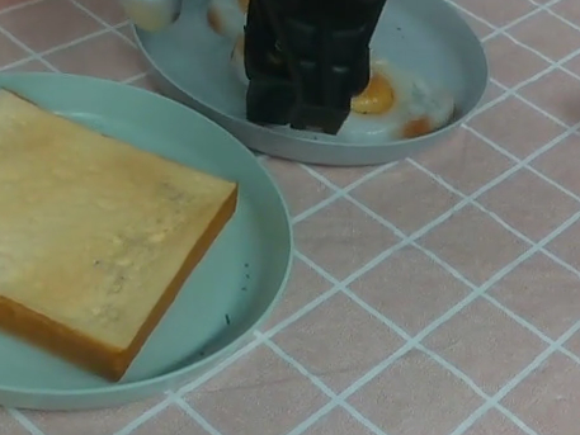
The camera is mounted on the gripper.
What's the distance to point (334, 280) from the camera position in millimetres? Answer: 486
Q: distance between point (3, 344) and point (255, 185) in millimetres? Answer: 137
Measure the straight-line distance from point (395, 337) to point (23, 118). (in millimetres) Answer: 183
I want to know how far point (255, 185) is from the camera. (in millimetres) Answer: 494
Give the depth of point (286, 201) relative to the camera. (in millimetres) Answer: 523
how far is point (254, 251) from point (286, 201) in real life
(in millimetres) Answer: 53
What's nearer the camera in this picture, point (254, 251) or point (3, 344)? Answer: point (3, 344)
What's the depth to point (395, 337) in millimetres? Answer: 467
